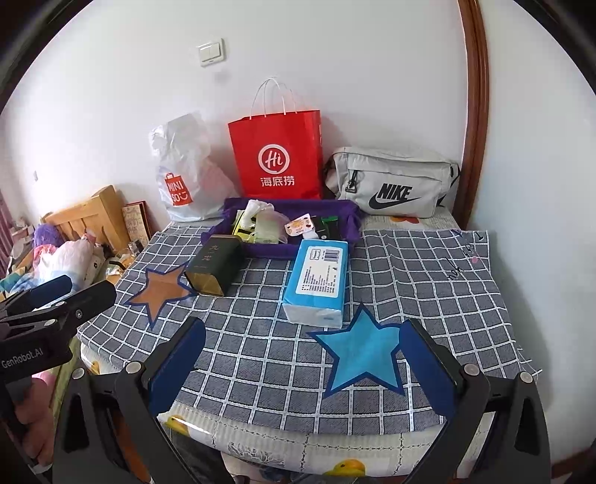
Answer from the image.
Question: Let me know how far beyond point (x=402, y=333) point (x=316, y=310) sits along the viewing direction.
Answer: about 222 millimetres

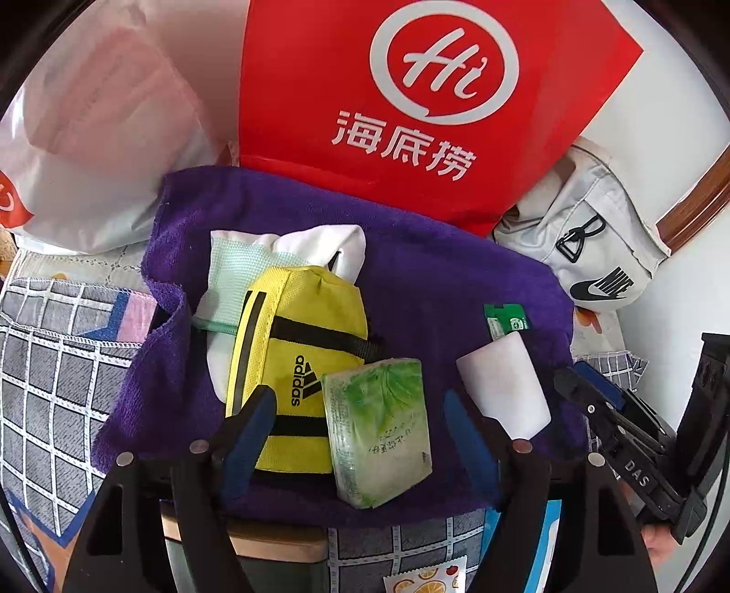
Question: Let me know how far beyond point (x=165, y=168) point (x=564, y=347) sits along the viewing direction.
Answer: about 89 millimetres

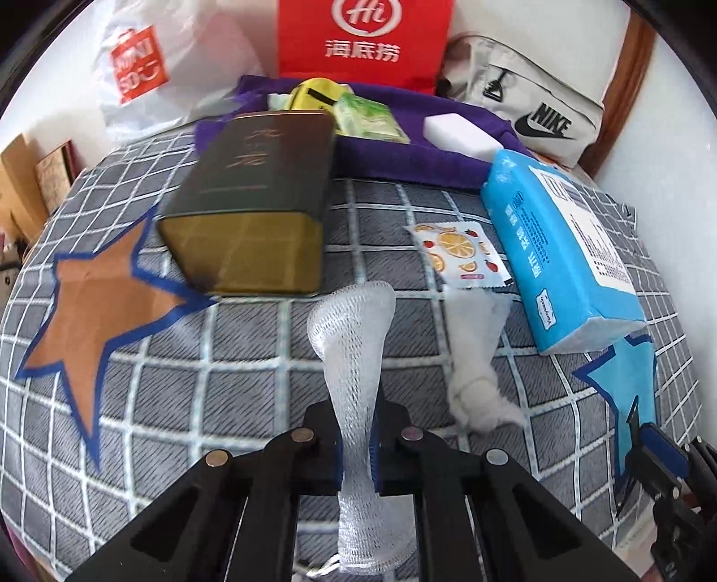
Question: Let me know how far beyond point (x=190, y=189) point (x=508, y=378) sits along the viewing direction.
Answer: about 35 millimetres

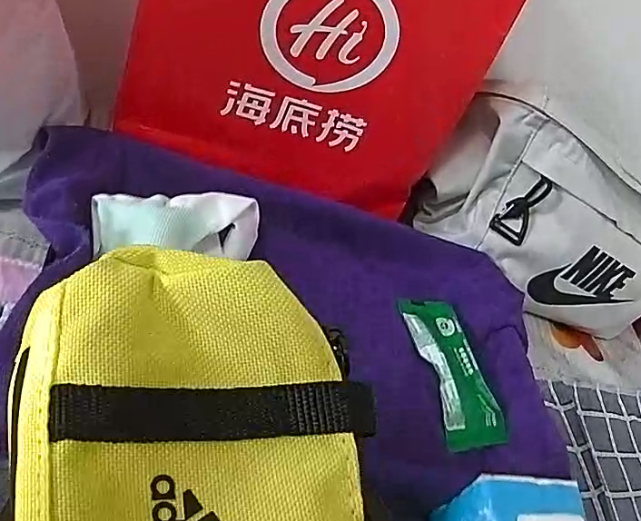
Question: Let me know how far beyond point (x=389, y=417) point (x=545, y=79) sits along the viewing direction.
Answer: about 178 millimetres

